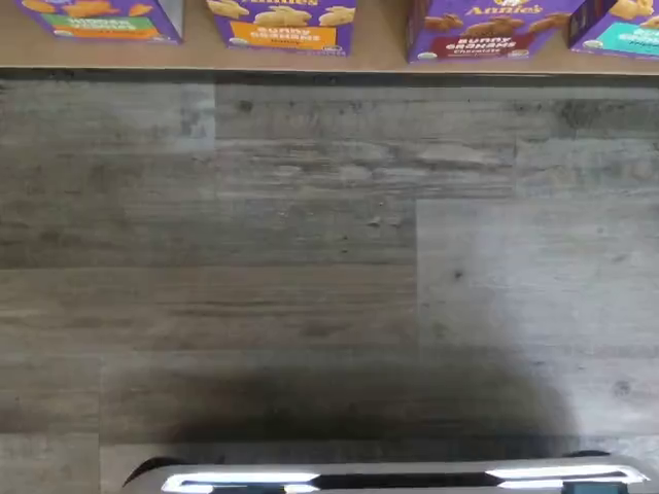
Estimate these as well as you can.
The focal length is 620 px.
> At what distance from the camera does the spot at [30, 64] appear (centimetres)? No need to be exact.
69 cm
> Checking: how far is the spot at [25, 466] from my camera right now (centimetres)? No need to be exact.
75 cm
> Work out how far the spot at [616, 410] is from the camera's viewpoint. Use centimetres. No need to be exact.
78 cm
> The spot at [612, 294] — depth (centimetres)? No need to be exact.
78 cm
> I need to know if the spot at [247, 203] is closer than 39 cm to the camera.
no
> Please tell me the depth of the spot at [239, 377] as seen from the camera. Use centimetres. No need to be exact.
76 cm
